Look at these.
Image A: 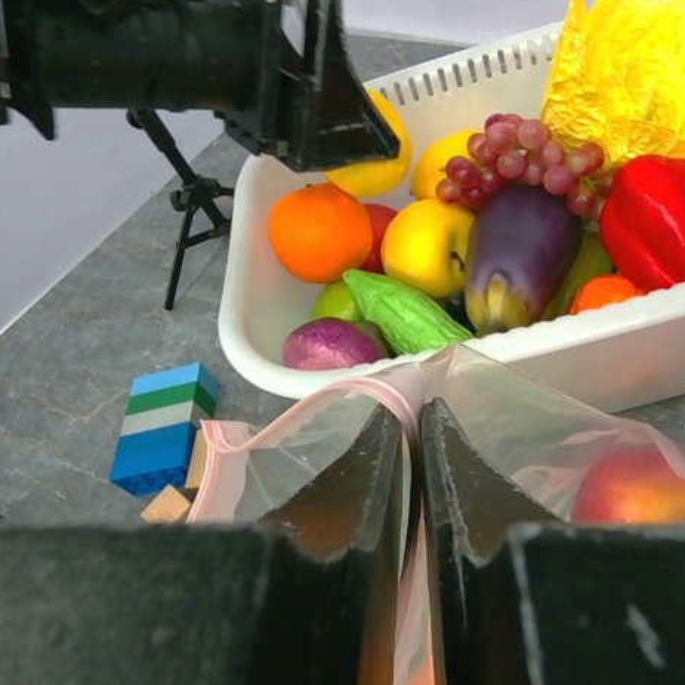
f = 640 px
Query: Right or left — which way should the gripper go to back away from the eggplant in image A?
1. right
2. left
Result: 2.
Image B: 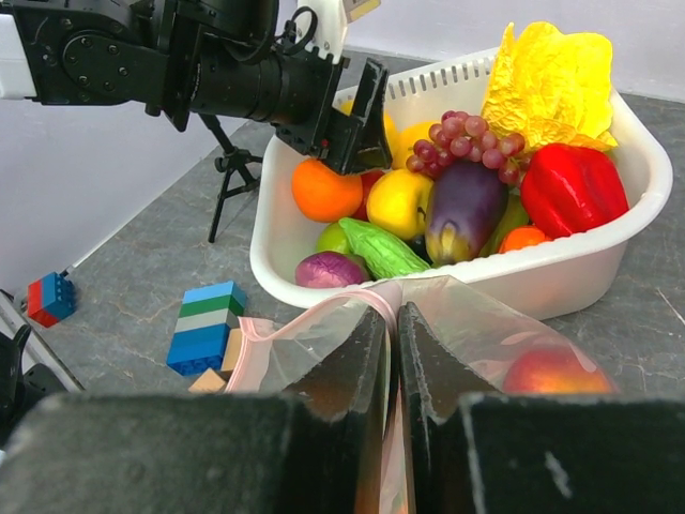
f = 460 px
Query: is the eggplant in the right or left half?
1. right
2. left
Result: 1.
